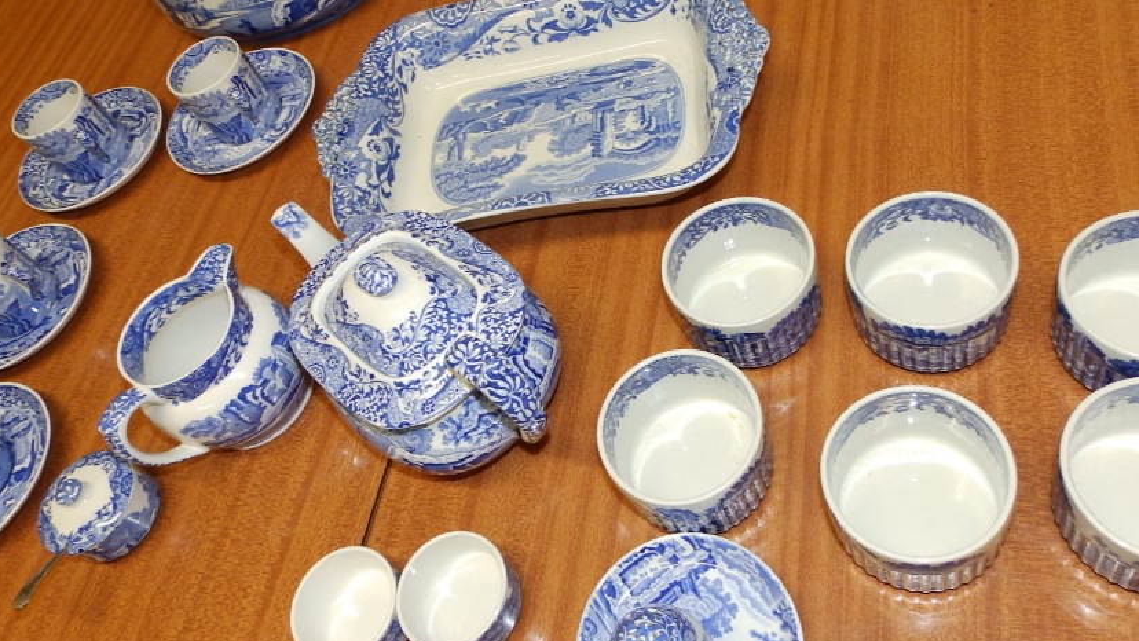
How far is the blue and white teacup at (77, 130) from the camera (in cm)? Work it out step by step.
Opposite edges: (31, 93), (112, 170)
Real span ≈ 13.3 cm
Span in the image = √((112 − 31)² + (170 − 93)²) = 112 px
Focal length ≈ 1010 px
Distance from the camera = focal length × real span ÷ span in the image = 1010 × 13.3 ÷ 112 = 119.9 cm
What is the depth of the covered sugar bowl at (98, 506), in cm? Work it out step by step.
Opposite edges: (39, 506), (160, 506)
Real span ≈ 10.9 cm
Span in the image = 160 − 39 = 121 px
Distance from the camera = focal length × real span ÷ span in the image = 1010 × 10.9 ÷ 121 = 91.0 cm
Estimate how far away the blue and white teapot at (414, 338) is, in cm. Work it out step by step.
Opposite edges: (290, 338), (559, 338)
Real span ≈ 20.9 cm
Span in the image = 559 − 290 = 269 px
Distance from the camera = focal length × real span ÷ span in the image = 1010 × 20.9 ÷ 269 = 78.5 cm
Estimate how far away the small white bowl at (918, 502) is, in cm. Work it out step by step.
Opposite edges: (918, 384), (918, 592)
Real span ≈ 15.8 cm
Span in the image = 592 − 384 = 208 px
Distance from the camera = focal length × real span ÷ span in the image = 1010 × 15.8 ÷ 208 = 76.7 cm
